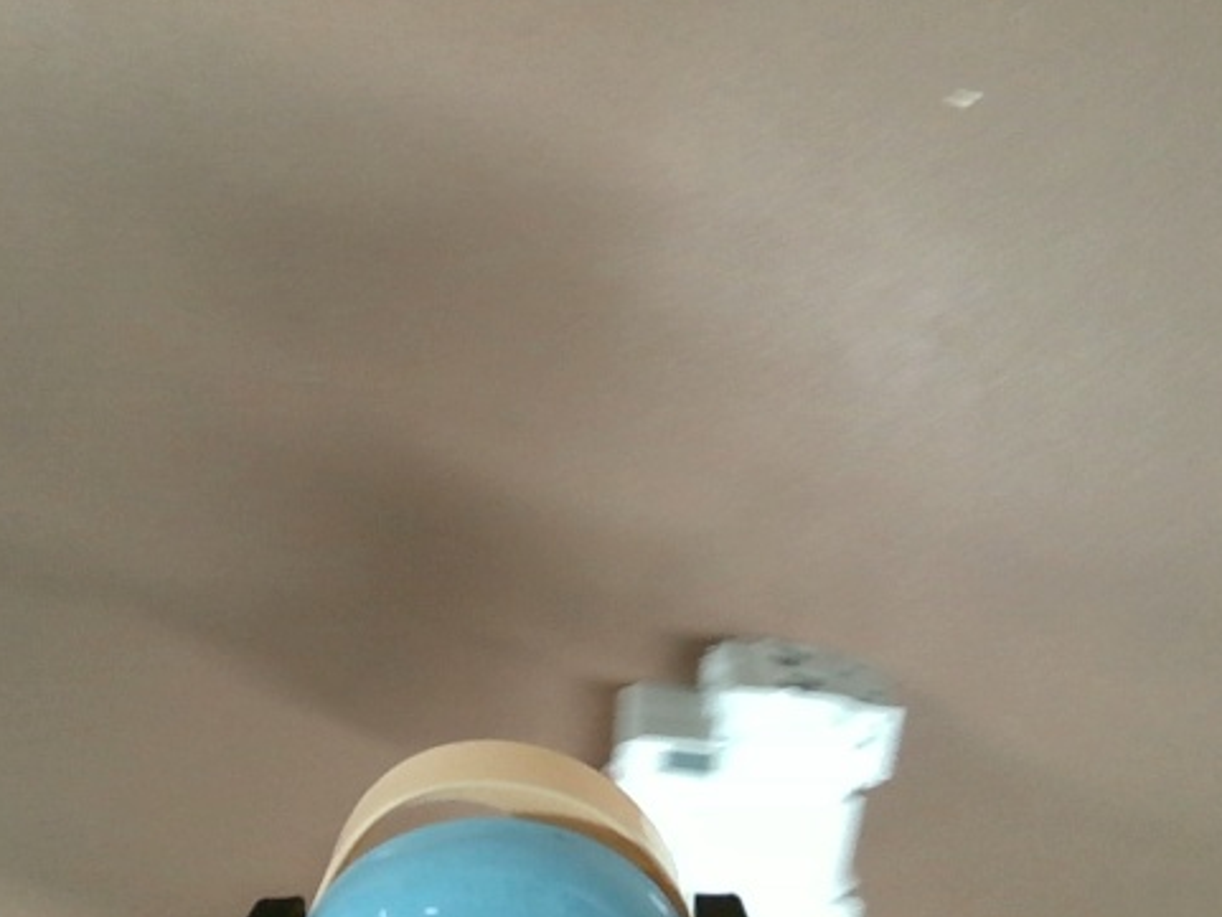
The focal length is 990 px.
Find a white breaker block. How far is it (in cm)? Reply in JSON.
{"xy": [750, 765], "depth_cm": 24.3}
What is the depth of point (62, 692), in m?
0.289
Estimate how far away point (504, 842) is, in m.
0.127
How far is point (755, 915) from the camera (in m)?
0.256
